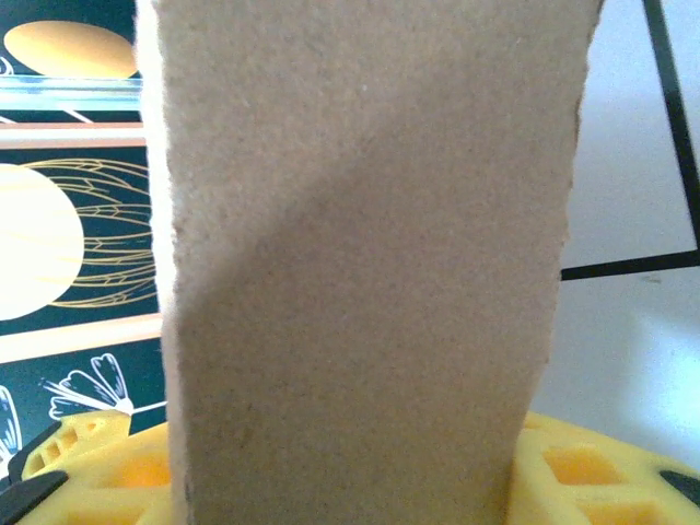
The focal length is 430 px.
which nearer the spot at pixel <642, 337> or the spot at pixel <433, 488>	The spot at pixel <433, 488>.
depth to the spot at pixel <431, 386>	5.8 cm.
depth of the spot at pixel <314, 151>	4.9 cm.
the spot at pixel <127, 133> distance to camera	78.3 cm.
lens-to-spot at pixel <582, 304> distance	13.6 cm.
the spot at pixel <431, 386>–the spot at pixel <582, 304> distance	10.0 cm.
viewer distance to the spot at pixel <111, 53>	67.9 cm.
